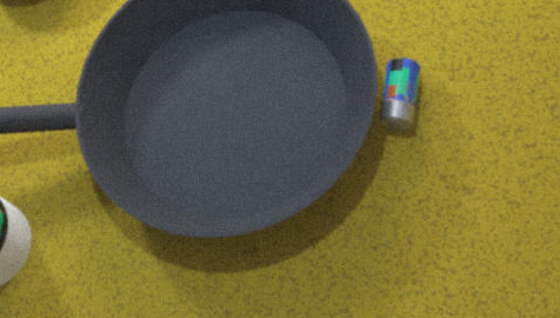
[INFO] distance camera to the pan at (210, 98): 0.671 m
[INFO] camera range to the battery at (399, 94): 0.620 m
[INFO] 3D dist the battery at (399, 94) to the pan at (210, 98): 0.157 m
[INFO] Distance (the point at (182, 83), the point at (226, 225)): 0.143 m
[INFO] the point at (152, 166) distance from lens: 0.657 m
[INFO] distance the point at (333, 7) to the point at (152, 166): 0.193 m
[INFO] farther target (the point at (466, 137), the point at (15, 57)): The point at (15, 57)
